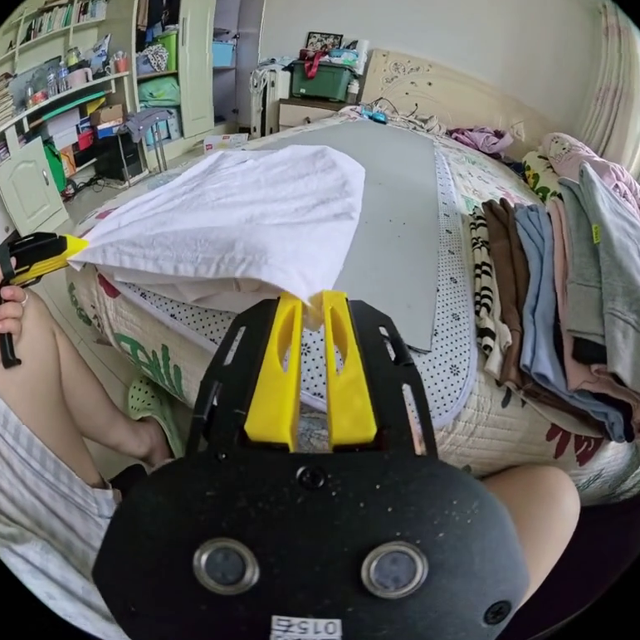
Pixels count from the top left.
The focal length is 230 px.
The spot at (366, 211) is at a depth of 32 cm.
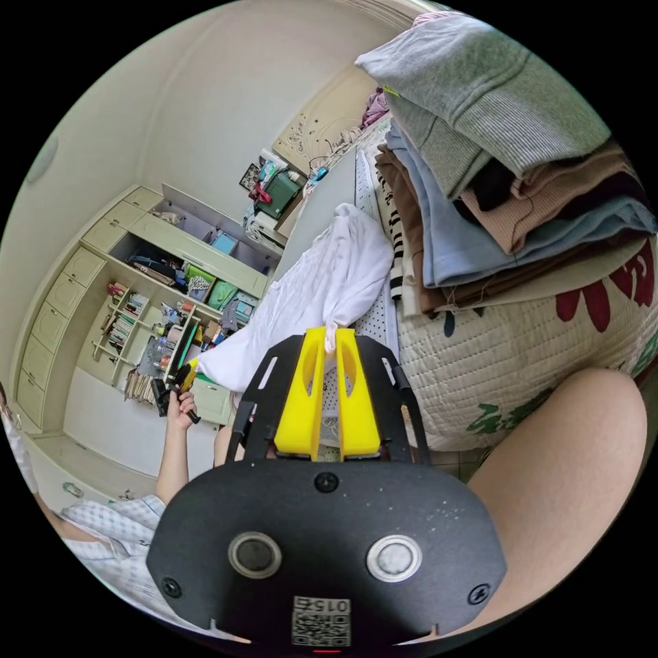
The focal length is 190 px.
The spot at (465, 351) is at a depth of 15 cm.
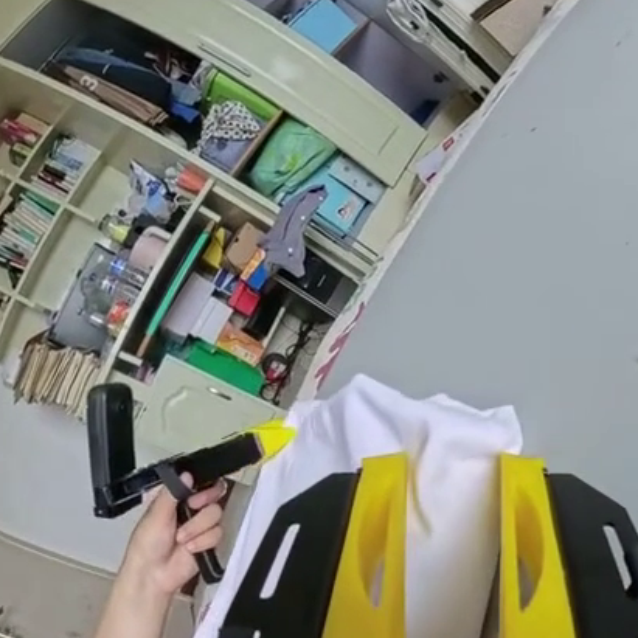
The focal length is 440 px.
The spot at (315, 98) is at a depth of 227 cm.
